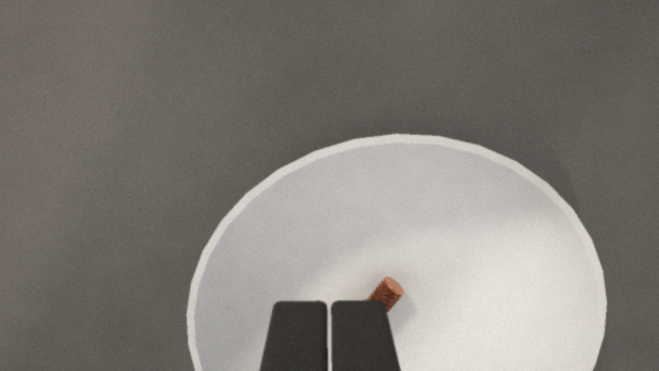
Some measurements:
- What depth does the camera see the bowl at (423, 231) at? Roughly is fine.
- ~19 cm
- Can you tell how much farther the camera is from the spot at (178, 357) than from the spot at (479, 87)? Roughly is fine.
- ~4 cm
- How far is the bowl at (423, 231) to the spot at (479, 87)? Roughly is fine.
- ~7 cm
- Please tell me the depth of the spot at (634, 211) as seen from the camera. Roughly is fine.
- ~19 cm
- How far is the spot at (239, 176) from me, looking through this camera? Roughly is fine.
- ~19 cm
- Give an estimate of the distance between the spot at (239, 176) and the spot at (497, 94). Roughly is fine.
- ~12 cm
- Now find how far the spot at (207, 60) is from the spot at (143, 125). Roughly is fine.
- ~4 cm
